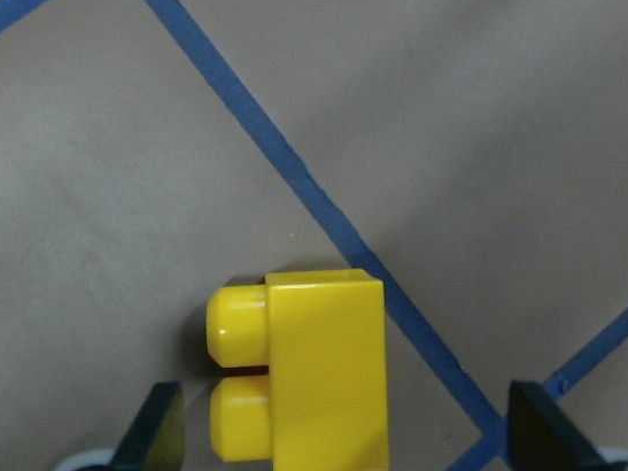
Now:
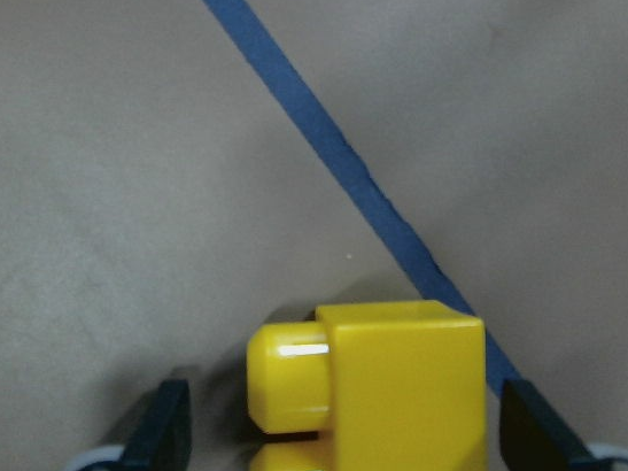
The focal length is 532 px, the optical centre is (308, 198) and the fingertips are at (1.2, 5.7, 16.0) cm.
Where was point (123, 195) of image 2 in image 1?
[113, 190]
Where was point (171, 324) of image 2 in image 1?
[152, 287]
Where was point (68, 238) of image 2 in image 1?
[71, 223]
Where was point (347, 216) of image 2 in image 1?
[290, 204]
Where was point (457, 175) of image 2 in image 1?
[379, 170]
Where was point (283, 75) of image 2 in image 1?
[237, 94]
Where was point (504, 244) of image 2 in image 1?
[416, 223]
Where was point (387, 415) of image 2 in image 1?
[310, 353]
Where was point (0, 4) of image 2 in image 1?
[15, 43]
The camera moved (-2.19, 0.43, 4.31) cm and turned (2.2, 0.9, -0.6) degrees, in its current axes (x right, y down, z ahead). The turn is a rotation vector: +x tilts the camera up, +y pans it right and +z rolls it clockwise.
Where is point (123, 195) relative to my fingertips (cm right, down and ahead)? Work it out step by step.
In image 1: (113, 190)
Lens distortion: small
Without the rotation = (113, 190) rotated by (-2.2, -0.9, 0.6) degrees = (103, 208)
Disparity in x = 103 - 123 = -20 px
Pixels from centre = 103 - 308 = -205 px
Depth = (focal length * move right - pixels from centre * move ahead) / disparity = (532 * (-2.19) - (-205) * 4.31) / (-20) = (-1165.08 - (-883.55)) / (-20) = -281.53 / (-20) = 14.1 cm
Right of the camera = (x - centre x) * depth / focal length = (123 - 308) * 14.1 / 532 = -4.9 cm
Down from the camera = (y - centre y) * depth / focal length = (195 - 198) * 14.1 / 532 = -0.1 cm
Offset = (right, down, depth) - fingertips = (-4.9, -0.1, 14.1) - (1.2, 5.7, 16.0) = (-6.1, -5.8, -1.9) cm
Between the fingers? no
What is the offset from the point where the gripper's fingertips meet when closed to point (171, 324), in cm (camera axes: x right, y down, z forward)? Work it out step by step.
In image 1: (152, 287)
Lens distortion: small
Without the rotation = (152, 287) rotated by (-2.2, -0.9, 0.6) degrees = (141, 307)
Disparity in x = 141 - 171 = -30 px
Pixels from centre = 141 - 308 = -167 px
Depth = (focal length * move right - pixels from centre * move ahead) / disparity = (532 * (-2.19) - (-167) * 4.31) / (-30) = (-1165.08 - (-719.77)) / (-30) = -445.31 / (-30) = 14.8 cm
Right of the camera = (x - centre x) * depth / focal length = (171 - 308) * 14.8 / 532 = -3.8 cm
Down from the camera = (y - centre y) * depth / focal length = (324 - 198) * 14.8 / 532 = 3.5 cm
Offset = (right, down, depth) - fingertips = (-3.8, 3.5, 14.8) - (1.2, 5.7, 16.0) = (-5.0, -2.2, -1.2) cm
Between the fingers? no
